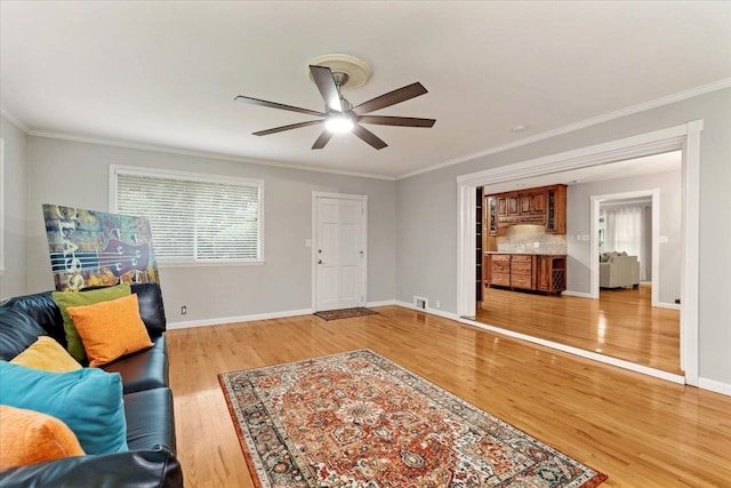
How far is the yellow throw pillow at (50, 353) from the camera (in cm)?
145.1
